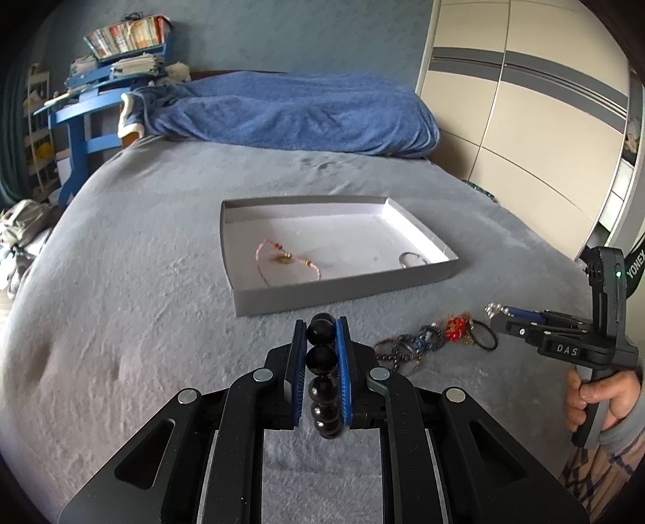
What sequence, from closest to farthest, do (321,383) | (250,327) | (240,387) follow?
(240,387), (321,383), (250,327)

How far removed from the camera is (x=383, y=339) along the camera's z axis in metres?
0.230

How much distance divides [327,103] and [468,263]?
2.991 ft

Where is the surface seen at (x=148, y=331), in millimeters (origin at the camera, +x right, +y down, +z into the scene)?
(-162, 61, 185)

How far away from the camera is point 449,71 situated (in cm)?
126.5

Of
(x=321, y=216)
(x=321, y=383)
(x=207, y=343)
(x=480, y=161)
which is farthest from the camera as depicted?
(x=480, y=161)

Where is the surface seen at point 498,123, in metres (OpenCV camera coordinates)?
(1.086, -0.884, 1.046)

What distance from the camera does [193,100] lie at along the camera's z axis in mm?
723

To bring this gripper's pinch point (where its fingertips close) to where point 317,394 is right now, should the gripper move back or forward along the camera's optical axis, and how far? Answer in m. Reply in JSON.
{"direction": "back", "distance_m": 0.028}

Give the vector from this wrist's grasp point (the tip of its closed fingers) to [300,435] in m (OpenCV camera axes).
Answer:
(-0.016, 0.086, 0.017)

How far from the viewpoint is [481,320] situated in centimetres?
27.0

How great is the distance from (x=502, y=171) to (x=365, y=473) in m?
1.613

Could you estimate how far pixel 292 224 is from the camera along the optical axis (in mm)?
370

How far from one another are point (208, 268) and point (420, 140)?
1022 millimetres

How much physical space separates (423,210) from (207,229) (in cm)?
45.6

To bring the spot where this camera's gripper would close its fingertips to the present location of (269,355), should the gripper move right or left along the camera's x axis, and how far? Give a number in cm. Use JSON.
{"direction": "left", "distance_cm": 2.1}

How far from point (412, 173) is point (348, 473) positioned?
0.887 meters

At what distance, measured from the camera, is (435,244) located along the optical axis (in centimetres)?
35.0

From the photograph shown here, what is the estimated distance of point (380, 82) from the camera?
3.306ft

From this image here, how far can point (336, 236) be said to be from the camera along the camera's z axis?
1.188 ft

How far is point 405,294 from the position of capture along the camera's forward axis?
0.288 m

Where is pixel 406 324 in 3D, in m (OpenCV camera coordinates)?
(0.090, 0.062, 0.251)

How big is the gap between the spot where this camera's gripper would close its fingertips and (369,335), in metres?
0.117

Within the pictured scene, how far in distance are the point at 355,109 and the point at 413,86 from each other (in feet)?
4.116

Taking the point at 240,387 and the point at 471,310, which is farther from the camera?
the point at 471,310

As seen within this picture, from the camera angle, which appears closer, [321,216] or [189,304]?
[189,304]
